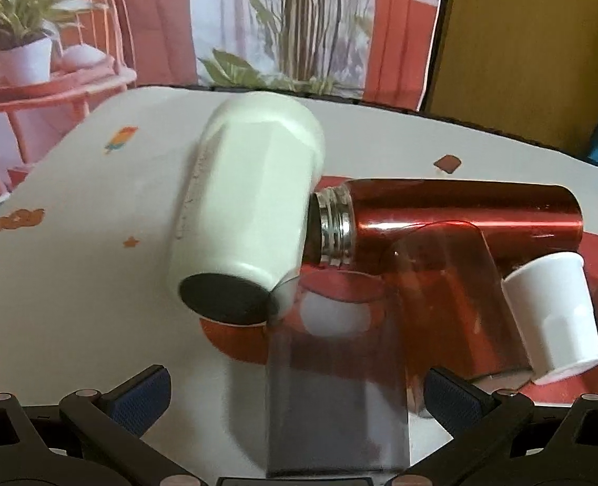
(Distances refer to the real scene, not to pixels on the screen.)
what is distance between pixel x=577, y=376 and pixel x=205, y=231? Around 25.6 centimeters
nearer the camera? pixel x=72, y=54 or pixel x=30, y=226 Pixel x=30, y=226
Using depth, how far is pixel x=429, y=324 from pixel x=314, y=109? Around 30.5 centimeters
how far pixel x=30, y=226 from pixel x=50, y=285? Around 8.2 centimeters
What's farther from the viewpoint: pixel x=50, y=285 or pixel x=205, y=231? Pixel x=50, y=285
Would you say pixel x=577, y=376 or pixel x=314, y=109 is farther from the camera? Pixel x=314, y=109
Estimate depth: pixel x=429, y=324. Around 18.3 centimeters
